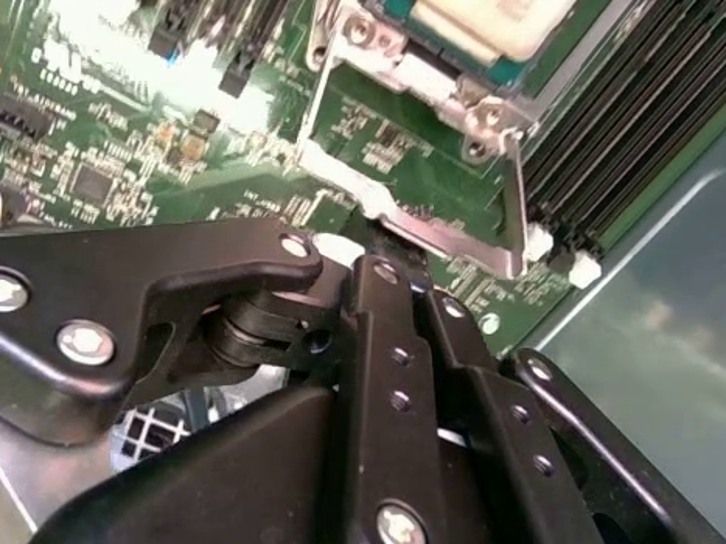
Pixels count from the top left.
Tell me the distance from the viewpoint to the spot at pixel (635, 132).
Answer: 19.4 centimetres
How far is the spot at pixel (226, 282) from where the picture was taken?
Answer: 9.7 centimetres
Is the spot at pixel (17, 165) farther from the camera than the spot at pixel (72, 404)? (Y/N)
Answer: Y
How far would I have to move to get from the spot at pixel (666, 174) to the spot at pixel (635, 132) in a straight line?
Answer: 2.0 centimetres
How much distance separates the camera from the spot at pixel (347, 52)?
Answer: 17.5 centimetres
